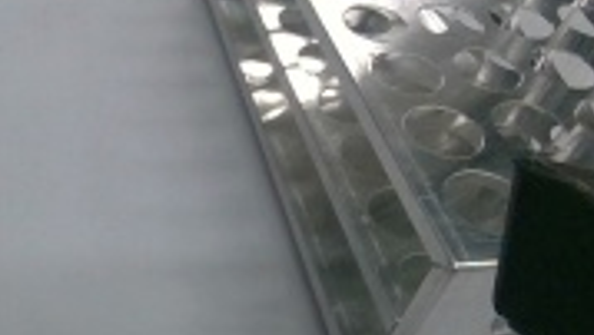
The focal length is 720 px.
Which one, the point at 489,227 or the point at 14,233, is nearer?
the point at 489,227

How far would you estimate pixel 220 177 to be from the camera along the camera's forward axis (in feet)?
0.861

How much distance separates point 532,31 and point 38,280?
6.55 inches

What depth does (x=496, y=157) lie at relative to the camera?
0.181m

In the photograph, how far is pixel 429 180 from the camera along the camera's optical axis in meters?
0.171

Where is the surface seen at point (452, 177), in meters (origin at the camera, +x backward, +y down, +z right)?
(-0.173, 0.002, 0.034)

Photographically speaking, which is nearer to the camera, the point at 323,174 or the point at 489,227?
the point at 489,227

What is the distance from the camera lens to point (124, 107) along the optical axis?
280 mm

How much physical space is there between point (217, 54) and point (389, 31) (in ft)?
0.395

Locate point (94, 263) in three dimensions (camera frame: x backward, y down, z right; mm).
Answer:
(-222, 31, -64)

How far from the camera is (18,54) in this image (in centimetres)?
29.1

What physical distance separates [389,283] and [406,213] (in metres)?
0.022

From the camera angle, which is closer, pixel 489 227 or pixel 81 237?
pixel 489 227

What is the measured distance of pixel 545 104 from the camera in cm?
20.1

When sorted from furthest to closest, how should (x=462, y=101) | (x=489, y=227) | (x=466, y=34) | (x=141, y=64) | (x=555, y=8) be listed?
(x=141, y=64) > (x=555, y=8) > (x=466, y=34) > (x=462, y=101) > (x=489, y=227)

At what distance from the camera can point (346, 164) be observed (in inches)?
8.08

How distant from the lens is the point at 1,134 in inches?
10.05

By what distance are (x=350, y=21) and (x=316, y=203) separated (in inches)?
2.18

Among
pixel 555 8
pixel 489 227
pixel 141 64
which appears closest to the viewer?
pixel 489 227

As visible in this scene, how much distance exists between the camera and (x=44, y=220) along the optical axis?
0.230 m

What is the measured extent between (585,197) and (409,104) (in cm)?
10.1

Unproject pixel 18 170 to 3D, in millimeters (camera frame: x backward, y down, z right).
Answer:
(-244, 1, -99)

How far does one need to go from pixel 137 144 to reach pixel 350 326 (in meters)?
0.110
